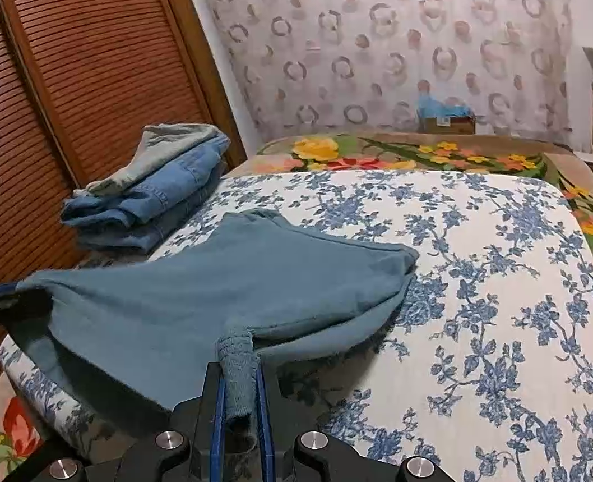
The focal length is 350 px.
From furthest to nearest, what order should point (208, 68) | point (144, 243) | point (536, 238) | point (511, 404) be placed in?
1. point (208, 68)
2. point (144, 243)
3. point (536, 238)
4. point (511, 404)

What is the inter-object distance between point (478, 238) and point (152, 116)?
1.18 metres

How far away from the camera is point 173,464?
6.4cm

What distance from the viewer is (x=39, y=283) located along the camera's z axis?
7.16 inches

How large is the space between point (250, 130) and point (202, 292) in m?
2.40

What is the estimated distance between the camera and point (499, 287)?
26.4cm

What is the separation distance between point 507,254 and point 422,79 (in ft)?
6.23

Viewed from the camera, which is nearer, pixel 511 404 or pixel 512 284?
pixel 511 404

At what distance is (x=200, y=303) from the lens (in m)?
0.24

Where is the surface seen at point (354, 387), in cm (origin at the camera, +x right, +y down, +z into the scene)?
(4.2, 9.7, 22.1)

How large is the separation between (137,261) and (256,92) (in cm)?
213.4

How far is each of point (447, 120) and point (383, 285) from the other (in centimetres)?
178.6

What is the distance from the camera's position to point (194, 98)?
4.435 ft

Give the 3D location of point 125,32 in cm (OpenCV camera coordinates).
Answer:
(-57.1, -79.2, 100.7)

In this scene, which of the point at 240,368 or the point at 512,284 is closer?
the point at 240,368

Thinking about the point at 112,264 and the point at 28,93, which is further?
the point at 28,93

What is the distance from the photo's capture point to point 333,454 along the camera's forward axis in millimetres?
71

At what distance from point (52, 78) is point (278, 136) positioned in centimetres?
177.1

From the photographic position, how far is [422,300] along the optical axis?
0.27m

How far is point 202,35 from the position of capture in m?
2.00

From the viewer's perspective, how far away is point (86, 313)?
18.9cm

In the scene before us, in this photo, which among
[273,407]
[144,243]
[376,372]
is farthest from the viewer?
[144,243]

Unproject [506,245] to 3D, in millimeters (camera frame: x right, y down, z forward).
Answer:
(212, -3, 308)
